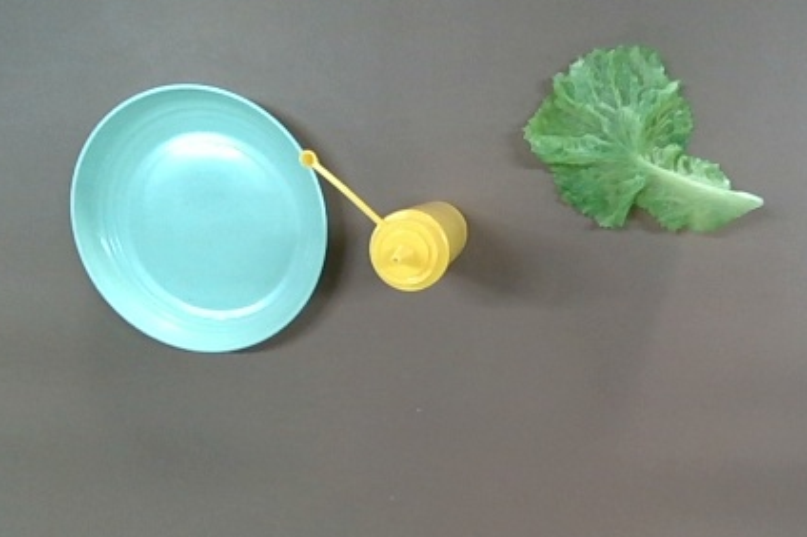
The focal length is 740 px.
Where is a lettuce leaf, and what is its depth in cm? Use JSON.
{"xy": [613, 128], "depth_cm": 52.8}
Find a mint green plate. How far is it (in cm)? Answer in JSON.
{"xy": [198, 223], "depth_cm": 57.3}
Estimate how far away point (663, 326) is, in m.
0.579
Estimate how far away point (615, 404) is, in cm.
59.6
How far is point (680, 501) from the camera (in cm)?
61.3
